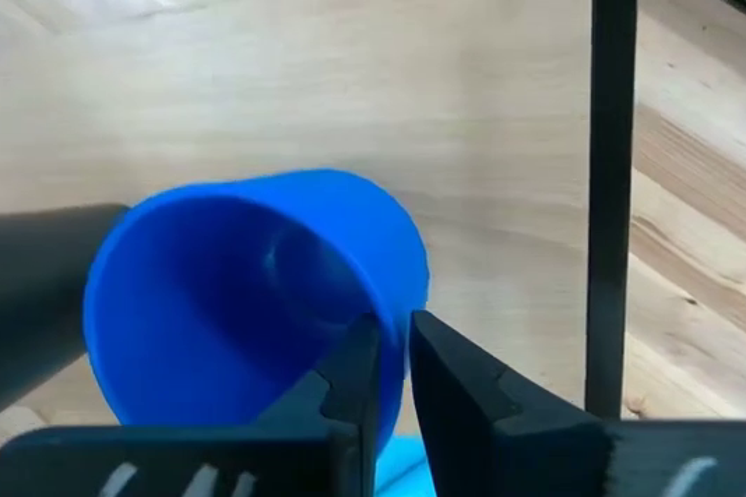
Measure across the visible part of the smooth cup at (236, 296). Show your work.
Real size ≈ 7.8 cm
Opposite edges: (88, 282), (408, 314)
Apparent size = sqrt((408 - 88)^2 + (314 - 282)^2) = 322 px
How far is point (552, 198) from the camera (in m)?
0.165
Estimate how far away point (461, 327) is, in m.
0.188
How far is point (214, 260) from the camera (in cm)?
14.9
